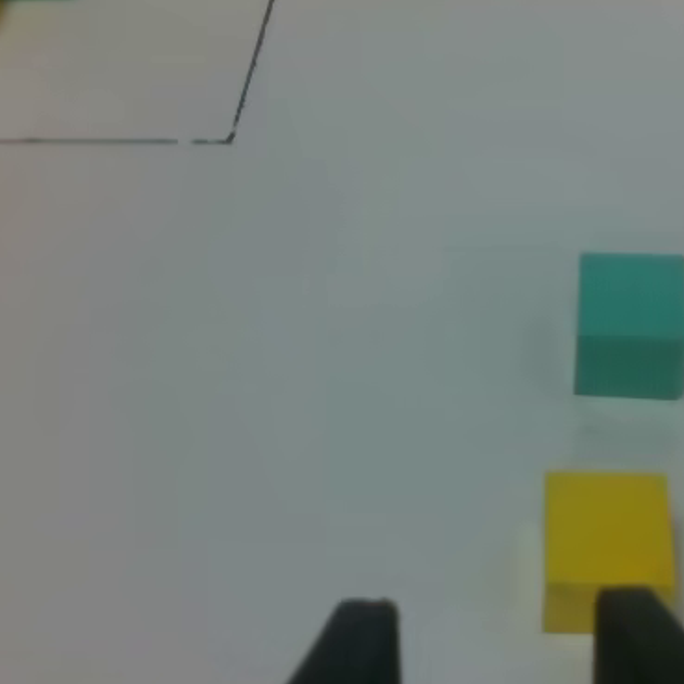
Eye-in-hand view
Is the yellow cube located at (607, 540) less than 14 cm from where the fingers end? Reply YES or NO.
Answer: NO
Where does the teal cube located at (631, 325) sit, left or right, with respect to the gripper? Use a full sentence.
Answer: To line up with the teal cube located at (631, 325), the gripper must shift right.
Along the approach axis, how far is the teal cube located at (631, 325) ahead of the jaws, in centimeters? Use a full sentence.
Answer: Ignoring sideways offset, the teal cube located at (631, 325) is ahead of the fingertips along the gripper's axis by 28.1 cm.
